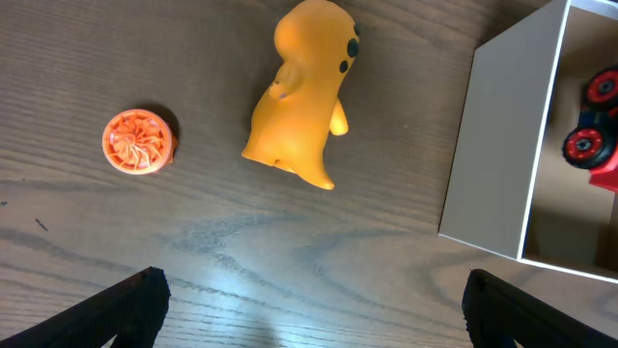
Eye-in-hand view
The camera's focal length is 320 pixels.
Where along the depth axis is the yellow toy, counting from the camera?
8.7 inches
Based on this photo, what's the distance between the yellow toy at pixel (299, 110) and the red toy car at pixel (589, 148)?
8.7 inches
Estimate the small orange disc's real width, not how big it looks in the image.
2.1 inches
